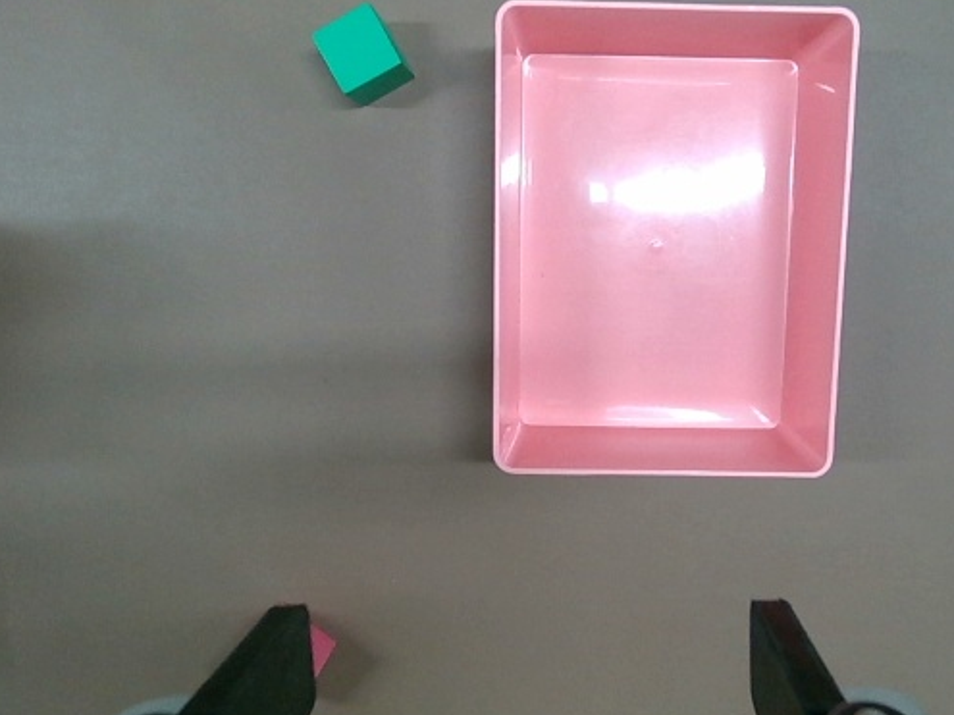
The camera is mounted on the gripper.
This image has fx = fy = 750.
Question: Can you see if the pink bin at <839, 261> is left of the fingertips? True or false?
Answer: False

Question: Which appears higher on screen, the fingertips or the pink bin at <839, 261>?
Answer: The pink bin at <839, 261>

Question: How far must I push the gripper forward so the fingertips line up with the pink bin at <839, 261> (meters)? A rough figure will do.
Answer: 0.37

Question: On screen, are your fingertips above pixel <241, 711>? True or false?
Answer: True

